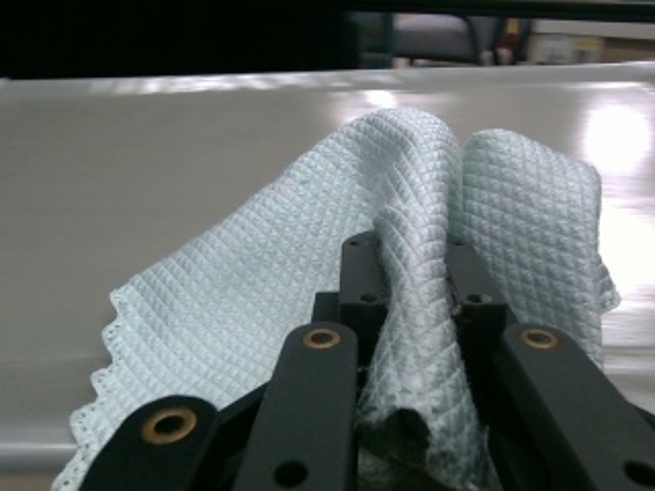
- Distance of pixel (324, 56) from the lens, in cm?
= 146.3
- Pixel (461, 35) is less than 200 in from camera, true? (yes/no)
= yes
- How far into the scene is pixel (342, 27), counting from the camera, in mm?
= 1420
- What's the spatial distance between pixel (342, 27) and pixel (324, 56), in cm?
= 10.5
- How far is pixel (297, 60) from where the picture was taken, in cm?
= 144.9
